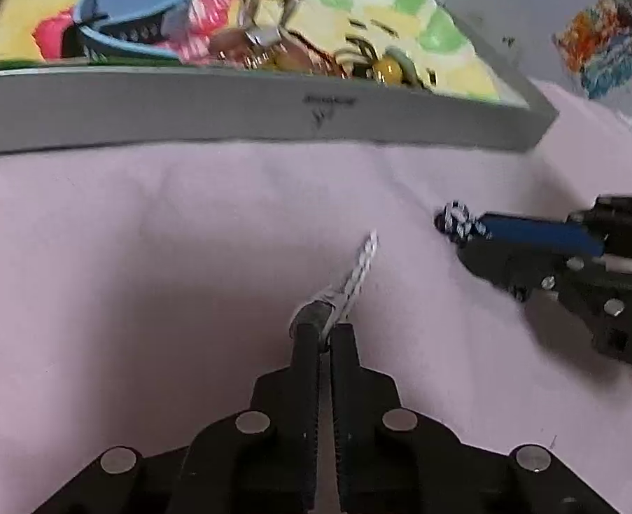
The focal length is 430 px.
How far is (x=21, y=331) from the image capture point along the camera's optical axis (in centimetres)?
10.0

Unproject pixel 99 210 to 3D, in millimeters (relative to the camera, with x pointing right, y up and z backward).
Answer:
(-73, 15, -132)

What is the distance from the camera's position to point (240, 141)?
0.172 meters

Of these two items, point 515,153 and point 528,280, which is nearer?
point 528,280

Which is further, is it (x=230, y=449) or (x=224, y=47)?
(x=224, y=47)

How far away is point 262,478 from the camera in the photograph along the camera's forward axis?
7.1cm

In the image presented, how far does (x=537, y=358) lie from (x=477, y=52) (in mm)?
252

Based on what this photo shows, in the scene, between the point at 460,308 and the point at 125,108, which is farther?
the point at 460,308

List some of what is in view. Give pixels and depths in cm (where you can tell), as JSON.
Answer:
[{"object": "beige clip", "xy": [274, 4]}, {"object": "grey shallow box", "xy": [218, 115], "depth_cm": 15.3}, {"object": "black-and-white braided band", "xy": [456, 221]}, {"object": "white braided band", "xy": [360, 269]}, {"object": "blue watch", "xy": [136, 11]}]

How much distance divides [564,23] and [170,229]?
1292 millimetres

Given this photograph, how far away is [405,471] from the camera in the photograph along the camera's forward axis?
0.071 meters

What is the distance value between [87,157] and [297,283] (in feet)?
0.298

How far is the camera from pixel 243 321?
0.422ft

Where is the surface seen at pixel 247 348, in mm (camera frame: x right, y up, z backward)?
(-20, -27, -124)

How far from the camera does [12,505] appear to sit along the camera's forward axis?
0.073m

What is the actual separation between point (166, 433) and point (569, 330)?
6.94 inches

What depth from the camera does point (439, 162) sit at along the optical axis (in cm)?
21.7

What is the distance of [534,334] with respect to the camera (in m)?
0.168
